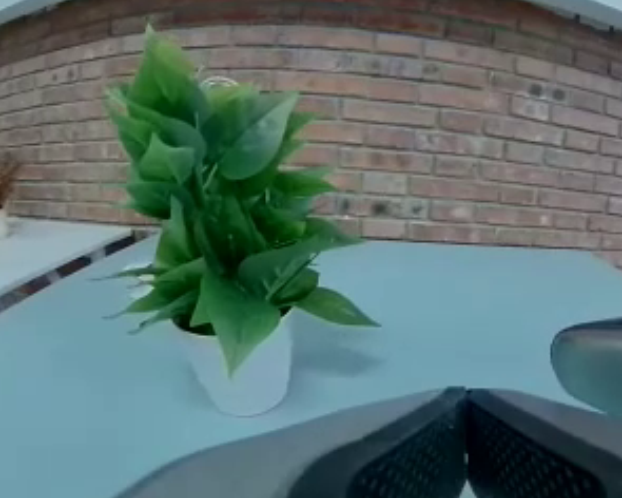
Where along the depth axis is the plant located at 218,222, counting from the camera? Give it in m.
Roughly 0.256 m.
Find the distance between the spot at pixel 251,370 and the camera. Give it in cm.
Close to 27.3 cm.
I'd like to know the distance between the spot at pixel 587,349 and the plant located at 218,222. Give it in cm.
Roughly 24.6 cm in a straight line.
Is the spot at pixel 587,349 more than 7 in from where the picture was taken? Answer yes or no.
no
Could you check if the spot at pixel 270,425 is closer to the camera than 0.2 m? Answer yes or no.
no
